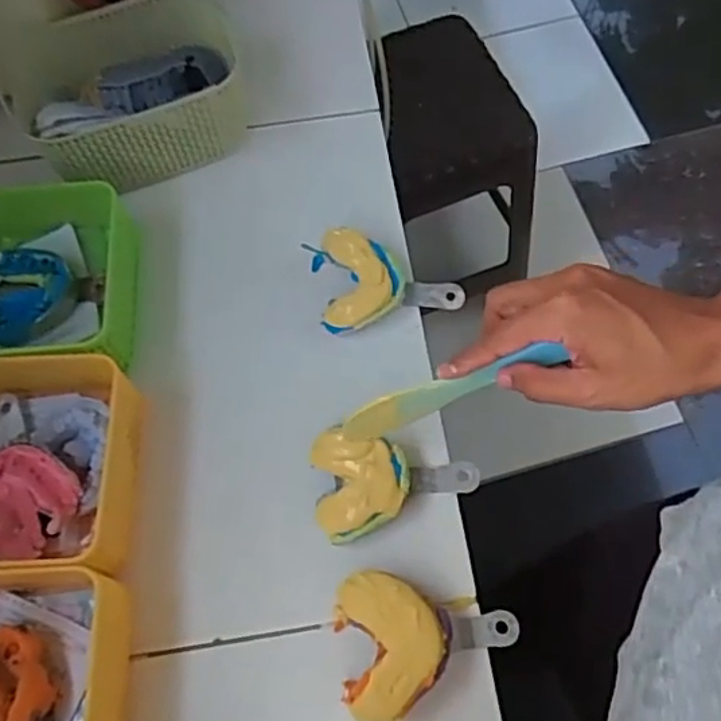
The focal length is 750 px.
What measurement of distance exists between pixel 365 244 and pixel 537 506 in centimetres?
59.9

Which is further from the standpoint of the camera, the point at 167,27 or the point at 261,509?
the point at 167,27

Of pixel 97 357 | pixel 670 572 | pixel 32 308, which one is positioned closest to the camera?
pixel 670 572

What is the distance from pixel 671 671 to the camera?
1.164ft

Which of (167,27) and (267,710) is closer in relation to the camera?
(267,710)

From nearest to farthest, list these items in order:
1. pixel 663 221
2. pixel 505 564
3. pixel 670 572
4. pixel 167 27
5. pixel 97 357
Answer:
1. pixel 670 572
2. pixel 97 357
3. pixel 167 27
4. pixel 505 564
5. pixel 663 221

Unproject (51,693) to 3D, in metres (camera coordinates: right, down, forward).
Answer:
(-0.177, 0.191, 0.440)

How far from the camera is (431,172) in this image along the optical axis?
3.398 ft

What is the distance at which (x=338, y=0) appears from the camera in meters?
0.711

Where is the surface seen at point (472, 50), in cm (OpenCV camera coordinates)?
(16.8, -46.4, 111.8)

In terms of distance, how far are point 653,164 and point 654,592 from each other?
134.6 cm

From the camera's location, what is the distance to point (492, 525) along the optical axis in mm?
1016

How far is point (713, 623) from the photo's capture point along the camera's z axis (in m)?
0.352

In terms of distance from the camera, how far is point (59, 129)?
21.74 inches

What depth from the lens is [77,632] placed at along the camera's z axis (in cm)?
46.5

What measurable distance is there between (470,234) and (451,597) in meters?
0.876

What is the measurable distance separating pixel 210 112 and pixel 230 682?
0.404 meters

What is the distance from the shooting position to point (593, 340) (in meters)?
0.388

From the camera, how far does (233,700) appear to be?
491mm

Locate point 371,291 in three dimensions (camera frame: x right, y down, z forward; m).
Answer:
(0.008, -0.049, 0.532)

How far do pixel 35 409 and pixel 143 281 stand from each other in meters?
0.115

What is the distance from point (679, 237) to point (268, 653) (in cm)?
130.5

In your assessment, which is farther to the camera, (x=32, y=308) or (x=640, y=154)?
(x=640, y=154)
